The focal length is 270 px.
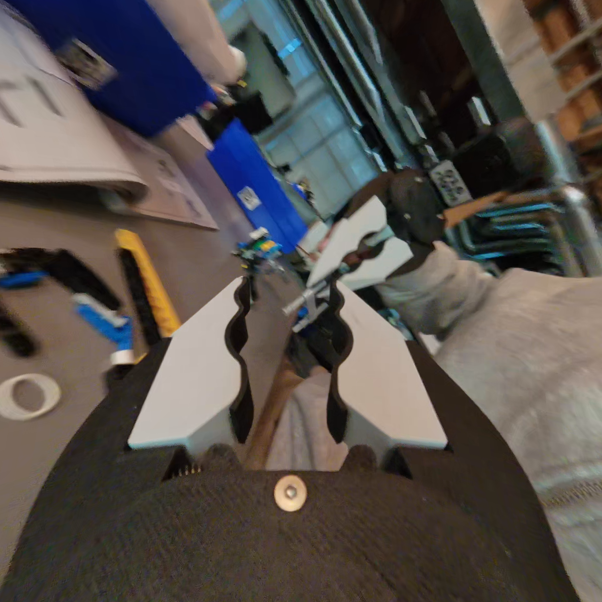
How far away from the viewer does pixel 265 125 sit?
2.489m

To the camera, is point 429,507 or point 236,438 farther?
point 236,438

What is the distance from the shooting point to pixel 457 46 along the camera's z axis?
311.3 centimetres

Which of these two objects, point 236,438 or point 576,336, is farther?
point 576,336

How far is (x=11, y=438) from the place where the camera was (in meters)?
0.088

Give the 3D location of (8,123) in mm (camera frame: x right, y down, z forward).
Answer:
(-150, -91, 138)

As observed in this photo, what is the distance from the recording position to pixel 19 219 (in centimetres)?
13.5

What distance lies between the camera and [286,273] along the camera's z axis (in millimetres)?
684

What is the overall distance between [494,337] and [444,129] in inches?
189.06

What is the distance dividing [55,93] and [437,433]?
26.1 centimetres

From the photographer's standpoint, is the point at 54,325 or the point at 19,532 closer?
the point at 19,532

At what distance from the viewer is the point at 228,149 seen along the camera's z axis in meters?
0.597

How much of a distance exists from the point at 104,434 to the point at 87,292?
0.345ft

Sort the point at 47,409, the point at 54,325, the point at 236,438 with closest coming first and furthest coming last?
the point at 236,438, the point at 47,409, the point at 54,325

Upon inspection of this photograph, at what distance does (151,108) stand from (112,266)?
0.805 ft

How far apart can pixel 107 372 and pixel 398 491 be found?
0.132 metres

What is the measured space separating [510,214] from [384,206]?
3.404 metres

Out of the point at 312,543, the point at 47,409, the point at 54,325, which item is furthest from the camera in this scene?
the point at 54,325

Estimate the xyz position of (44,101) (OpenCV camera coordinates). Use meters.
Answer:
(-0.150, -0.116, 0.158)

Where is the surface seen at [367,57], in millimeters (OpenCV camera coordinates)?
(1013, -3749, 4334)

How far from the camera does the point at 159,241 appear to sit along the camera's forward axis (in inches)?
9.40

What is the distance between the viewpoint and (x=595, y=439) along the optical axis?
0.176 metres

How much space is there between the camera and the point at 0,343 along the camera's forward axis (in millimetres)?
99
